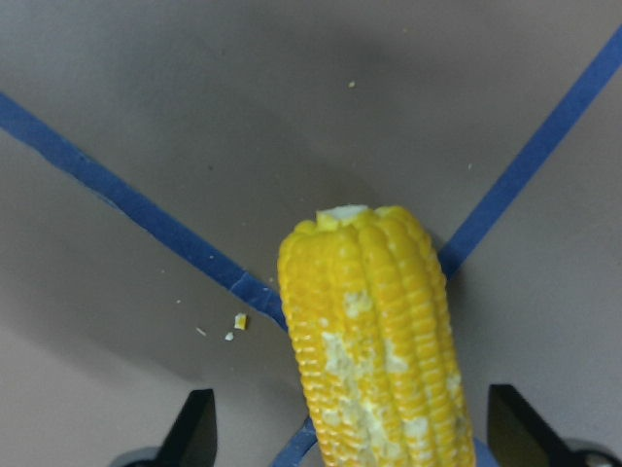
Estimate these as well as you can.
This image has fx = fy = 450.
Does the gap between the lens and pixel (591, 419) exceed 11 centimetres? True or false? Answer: True
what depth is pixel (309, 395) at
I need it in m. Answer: The depth is 0.138 metres.
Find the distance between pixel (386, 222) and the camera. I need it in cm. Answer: 12.8 centimetres or so.
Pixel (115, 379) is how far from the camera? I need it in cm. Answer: Looks like 16.9 centimetres.
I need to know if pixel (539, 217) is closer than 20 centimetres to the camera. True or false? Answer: True
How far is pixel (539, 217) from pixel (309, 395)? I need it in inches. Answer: roughly 4.3 inches
